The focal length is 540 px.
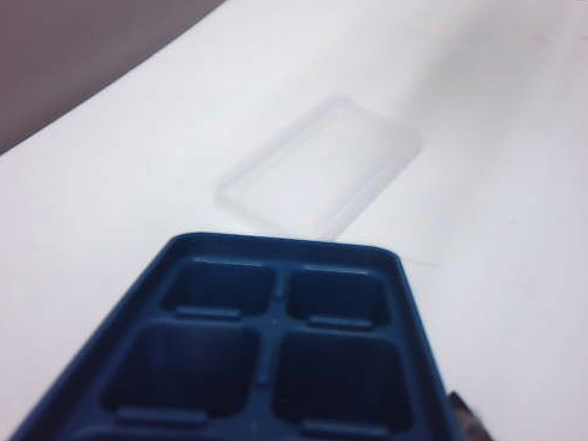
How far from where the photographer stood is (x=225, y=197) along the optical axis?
28.4 cm

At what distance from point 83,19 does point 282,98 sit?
0.47 meters

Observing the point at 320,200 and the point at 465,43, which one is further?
the point at 465,43

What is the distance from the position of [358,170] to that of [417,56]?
150mm

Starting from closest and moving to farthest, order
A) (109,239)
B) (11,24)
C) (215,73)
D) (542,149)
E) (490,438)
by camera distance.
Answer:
1. (490,438)
2. (109,239)
3. (542,149)
4. (215,73)
5. (11,24)

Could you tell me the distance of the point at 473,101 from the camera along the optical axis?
0.35 metres

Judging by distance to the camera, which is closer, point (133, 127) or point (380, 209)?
point (380, 209)

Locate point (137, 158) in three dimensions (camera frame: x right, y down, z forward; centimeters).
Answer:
(-8.8, -3.5, 30.8)

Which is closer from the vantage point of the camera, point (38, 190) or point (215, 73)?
point (38, 190)

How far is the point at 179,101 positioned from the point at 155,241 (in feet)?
0.41

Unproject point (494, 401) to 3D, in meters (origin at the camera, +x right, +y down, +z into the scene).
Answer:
(0.075, 0.068, 0.202)

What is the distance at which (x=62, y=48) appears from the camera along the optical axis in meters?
0.69

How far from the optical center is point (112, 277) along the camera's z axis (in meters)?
0.25

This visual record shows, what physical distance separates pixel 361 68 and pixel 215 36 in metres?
0.12

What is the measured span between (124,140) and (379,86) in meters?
0.17

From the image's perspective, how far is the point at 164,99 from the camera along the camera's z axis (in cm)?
35.2

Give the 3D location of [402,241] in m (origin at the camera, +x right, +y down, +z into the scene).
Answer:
(0.053, 0.011, 0.262)

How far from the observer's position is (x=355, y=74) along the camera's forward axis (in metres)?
0.38

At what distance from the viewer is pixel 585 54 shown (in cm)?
40.2

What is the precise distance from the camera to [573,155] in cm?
31.1

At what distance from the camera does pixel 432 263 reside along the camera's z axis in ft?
0.82

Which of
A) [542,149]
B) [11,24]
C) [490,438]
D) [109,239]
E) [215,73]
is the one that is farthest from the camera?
[11,24]

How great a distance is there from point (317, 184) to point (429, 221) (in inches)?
2.49
